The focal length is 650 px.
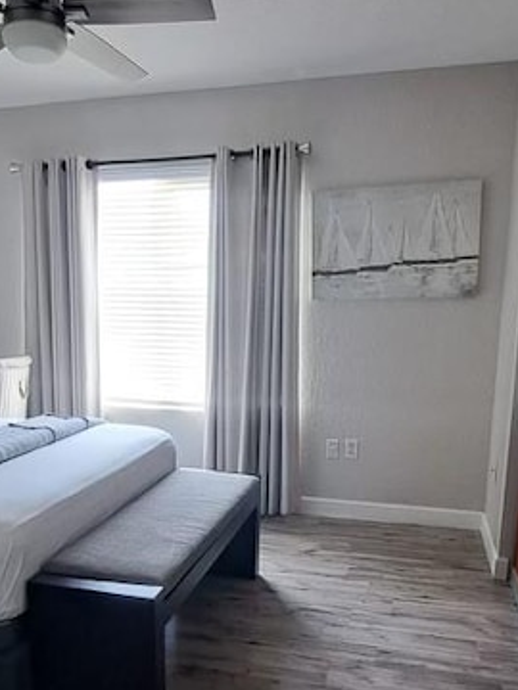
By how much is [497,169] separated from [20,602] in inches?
130

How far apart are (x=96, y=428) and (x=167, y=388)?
1.21 m

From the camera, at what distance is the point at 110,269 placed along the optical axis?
4.40 m

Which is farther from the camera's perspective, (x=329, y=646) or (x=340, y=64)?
(x=340, y=64)

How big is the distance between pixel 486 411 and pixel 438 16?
6.64 ft

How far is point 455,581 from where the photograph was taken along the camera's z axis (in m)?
3.11

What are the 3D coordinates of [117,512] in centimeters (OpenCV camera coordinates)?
(-57, 68, 247)

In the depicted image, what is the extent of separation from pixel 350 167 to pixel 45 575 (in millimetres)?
2939

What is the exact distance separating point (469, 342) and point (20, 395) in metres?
2.88

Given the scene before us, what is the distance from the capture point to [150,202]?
4296 millimetres

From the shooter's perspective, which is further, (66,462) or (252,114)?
(252,114)

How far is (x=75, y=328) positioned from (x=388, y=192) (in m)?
2.15

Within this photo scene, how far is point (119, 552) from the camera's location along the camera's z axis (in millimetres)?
2048

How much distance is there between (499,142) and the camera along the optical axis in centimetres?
380

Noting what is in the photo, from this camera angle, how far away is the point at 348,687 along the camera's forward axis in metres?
2.18

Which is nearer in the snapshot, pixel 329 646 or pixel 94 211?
pixel 329 646

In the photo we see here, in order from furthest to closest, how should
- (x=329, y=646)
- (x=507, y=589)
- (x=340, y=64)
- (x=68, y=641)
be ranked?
(x=340, y=64), (x=507, y=589), (x=329, y=646), (x=68, y=641)

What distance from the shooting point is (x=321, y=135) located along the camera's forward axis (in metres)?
4.01

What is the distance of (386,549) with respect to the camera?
3.52m

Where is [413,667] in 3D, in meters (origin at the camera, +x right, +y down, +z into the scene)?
(0.58, 1.23, 2.32)

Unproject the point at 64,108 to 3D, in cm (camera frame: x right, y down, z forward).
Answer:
(-128, -148, 439)

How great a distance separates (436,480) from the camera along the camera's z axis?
3.92m

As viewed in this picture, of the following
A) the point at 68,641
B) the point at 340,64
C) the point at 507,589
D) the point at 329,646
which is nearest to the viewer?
the point at 68,641
